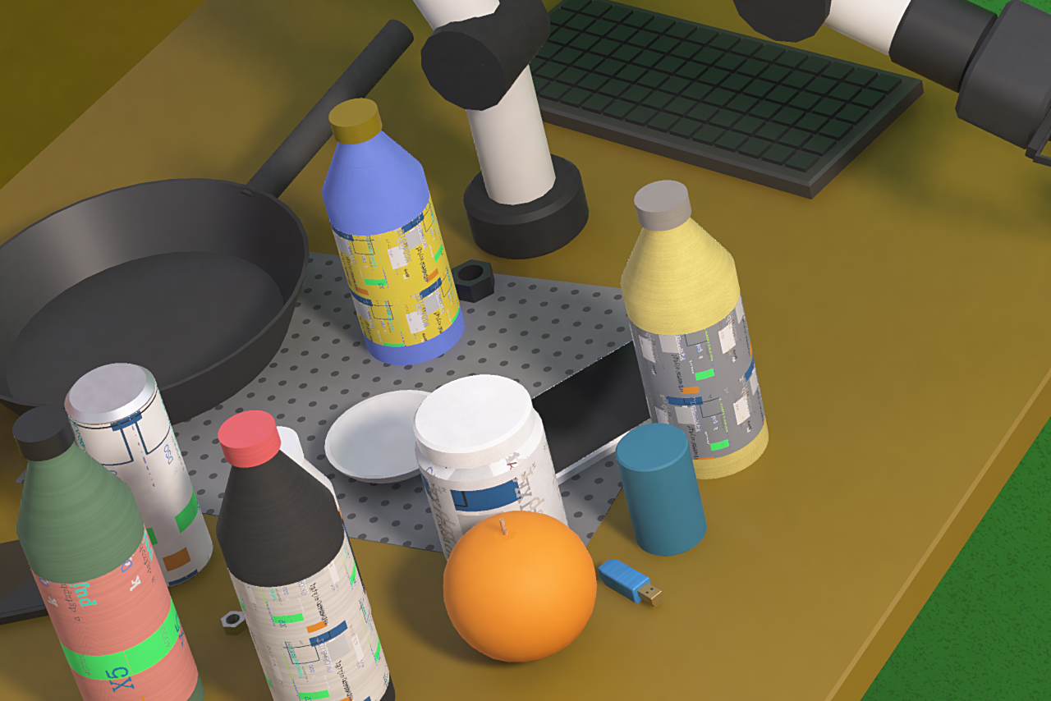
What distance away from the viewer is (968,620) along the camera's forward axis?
250.0cm

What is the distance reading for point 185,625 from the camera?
1771 millimetres

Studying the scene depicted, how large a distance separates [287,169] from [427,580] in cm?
39.6

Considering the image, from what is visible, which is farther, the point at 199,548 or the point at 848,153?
the point at 848,153

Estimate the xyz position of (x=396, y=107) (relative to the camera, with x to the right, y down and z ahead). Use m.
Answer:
(-0.090, -0.171, 2.164)

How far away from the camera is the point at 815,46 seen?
211.7cm

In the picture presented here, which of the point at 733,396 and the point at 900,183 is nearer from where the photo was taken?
the point at 733,396

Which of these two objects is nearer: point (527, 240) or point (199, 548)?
point (199, 548)

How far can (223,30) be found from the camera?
7.537 feet

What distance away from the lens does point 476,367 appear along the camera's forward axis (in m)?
1.906

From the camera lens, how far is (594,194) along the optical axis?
6.659 feet

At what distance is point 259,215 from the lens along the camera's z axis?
2030 mm

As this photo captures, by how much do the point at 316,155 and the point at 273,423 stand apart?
59.1 centimetres

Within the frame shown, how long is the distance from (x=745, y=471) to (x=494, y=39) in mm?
320

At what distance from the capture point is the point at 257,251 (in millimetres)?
2034

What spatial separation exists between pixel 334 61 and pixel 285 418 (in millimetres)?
411

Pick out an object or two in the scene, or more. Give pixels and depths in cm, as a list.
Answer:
- bowl [377,438]: 186.3 cm
- plug [629,583]: 170.5 cm

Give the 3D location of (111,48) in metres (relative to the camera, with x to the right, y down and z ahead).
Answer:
(-0.511, -0.373, 3.796)
